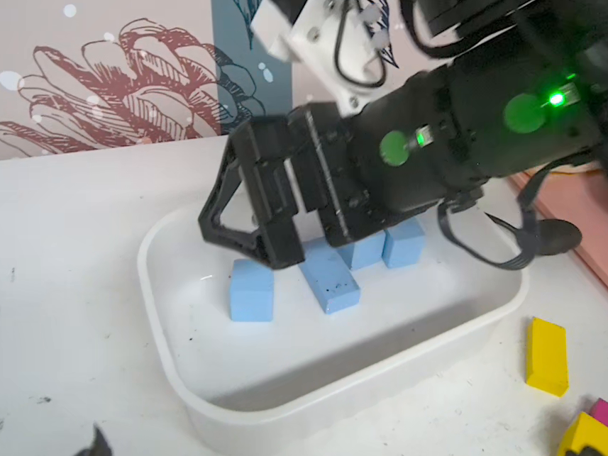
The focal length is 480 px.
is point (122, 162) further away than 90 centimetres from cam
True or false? False.
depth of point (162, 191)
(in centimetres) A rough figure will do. 46
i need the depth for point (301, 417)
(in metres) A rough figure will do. 0.25
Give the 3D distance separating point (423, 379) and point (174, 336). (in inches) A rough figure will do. 7
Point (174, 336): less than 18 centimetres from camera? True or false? False.
